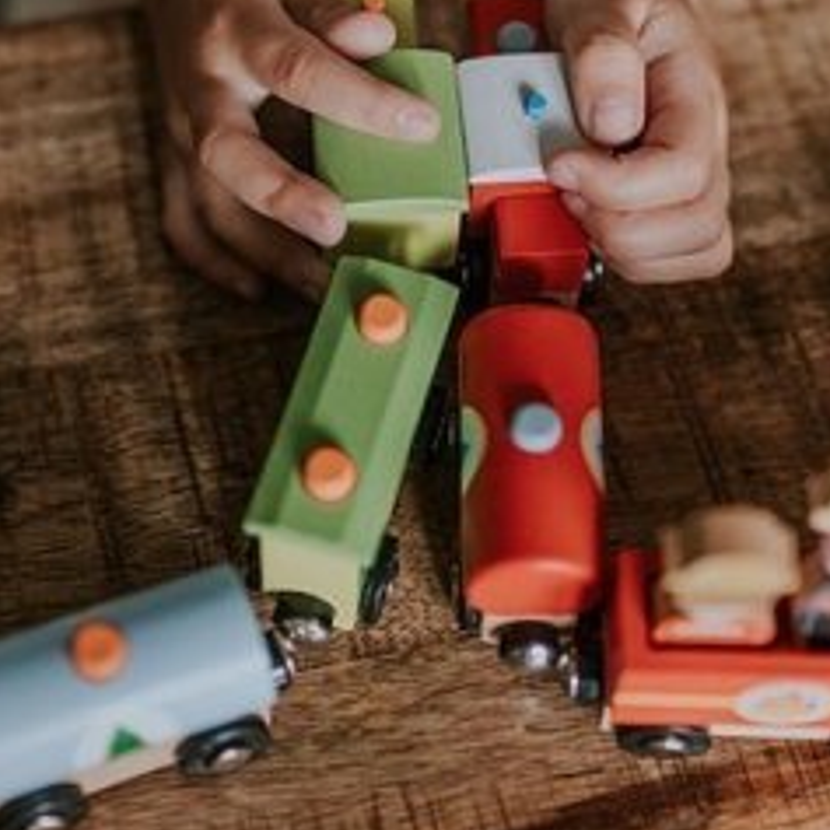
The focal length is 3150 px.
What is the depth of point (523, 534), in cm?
56.7
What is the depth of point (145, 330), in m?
0.626
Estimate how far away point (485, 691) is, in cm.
58.5
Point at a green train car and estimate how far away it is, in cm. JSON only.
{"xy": [348, 446], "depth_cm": 57.1}
